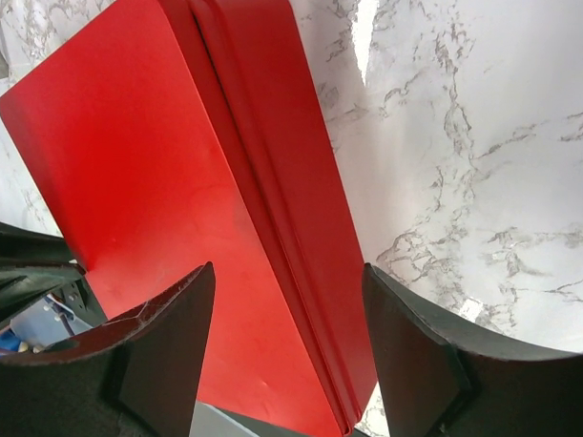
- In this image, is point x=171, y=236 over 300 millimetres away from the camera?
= No.
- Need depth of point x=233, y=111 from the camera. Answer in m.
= 0.149
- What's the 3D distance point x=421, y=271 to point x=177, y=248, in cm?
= 13.8
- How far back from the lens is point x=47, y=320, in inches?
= 25.3
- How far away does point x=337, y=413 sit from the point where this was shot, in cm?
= 20.9
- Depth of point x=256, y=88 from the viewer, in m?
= 0.157
